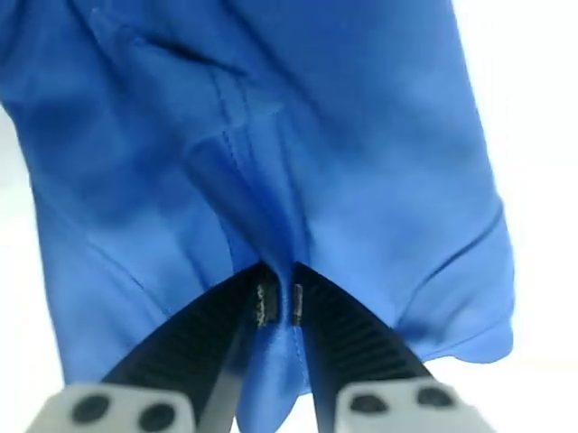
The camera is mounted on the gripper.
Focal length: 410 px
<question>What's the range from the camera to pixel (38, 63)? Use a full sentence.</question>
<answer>The distance between the camera and pixel (38, 63) comes out to 12.0 cm.</answer>
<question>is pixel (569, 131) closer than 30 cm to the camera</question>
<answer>Yep.</answer>
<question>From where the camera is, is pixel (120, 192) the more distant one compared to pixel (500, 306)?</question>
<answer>Nope.</answer>
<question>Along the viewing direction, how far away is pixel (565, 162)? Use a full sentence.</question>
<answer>Looking through the camera, pixel (565, 162) is about 17.1 cm away.</answer>
